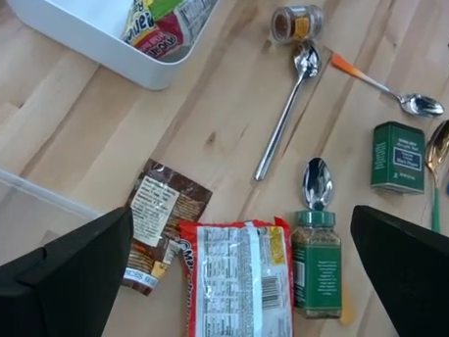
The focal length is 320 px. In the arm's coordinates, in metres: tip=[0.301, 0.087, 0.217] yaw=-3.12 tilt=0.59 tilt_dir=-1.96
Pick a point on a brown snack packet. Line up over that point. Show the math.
Brown snack packet: pixel (155, 219)
Spot straight below the gripper: (169, 222)
Offset right in the image: about -0.014 m
Offset up in the image: about 0.002 m
Image right, in the arm's axes = (cos(yaw), sin(yaw)) = (cos(-3.12), sin(-3.12)) = (-1.000, -0.022)
Image up, in the arm's axes = (-sin(yaw), cos(yaw)) = (0.022, -1.000)
Move = offset right * image right + offset up * image up = -0.014 * (-1.000, -0.022) + 0.002 * (0.022, -1.000) = (0.014, -0.002) m
Goal = tip + move = (0.301, 0.087) + (0.014, -0.002) = (0.315, 0.085) m
Distance to move = sqrt(0.014^2 + (-0.002)^2) = 0.014 m
Lined up before the move (within 0.02 m)? 0.014 < 0.02, so yes
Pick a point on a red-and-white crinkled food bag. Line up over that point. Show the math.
Red-and-white crinkled food bag: pixel (236, 279)
Spot straight below the gripper: (169, 222)
Offset right in the image: about 0.063 m
Offset up in the image: about -0.054 m
Image right, in the arm's axes = (cos(yaw), sin(yaw)) = (cos(-3.12), sin(-3.12)) = (-1.000, -0.022)
Image up, in the arm's axes = (-sin(yaw), cos(yaw)) = (0.022, -1.000)
Move = offset right * image right + offset up * image up = 0.063 * (-1.000, -0.022) + (-0.054) * (0.022, -1.000) = (-0.064, 0.053) m
Goal = tip + move = (0.301, 0.087) + (-0.064, 0.053) = (0.237, 0.140) m
Distance to move = sqrt((-0.064)^2 + 0.053^2) = 0.083 m
Lined up before the move (within 0.02 m)? 0.083 >= 0.02, so no
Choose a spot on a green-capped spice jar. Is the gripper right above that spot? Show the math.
Green-capped spice jar: pixel (319, 264)
Spot straight below the gripper: (169, 222)
Offset right in the image: about 0.148 m
Offset up in the image: about -0.042 m
Image right, in the arm's axes = (cos(yaw), sin(yaw)) = (cos(-3.12), sin(-3.12)) = (-1.000, -0.022)
Image up, in the arm's axes = (-sin(yaw), cos(yaw)) = (0.022, -1.000)
Move = offset right * image right + offset up * image up = 0.148 * (-1.000, -0.022) + (-0.042) * (0.022, -1.000) = (-0.149, 0.039) m
Goal = tip + move = (0.301, 0.087) + (-0.149, 0.039) = (0.152, 0.126) m
Distance to move = sqrt((-0.149)^2 + 0.039^2) = 0.154 m
Lined up (within 0.02 m)? 0.154 >= 0.02, so no
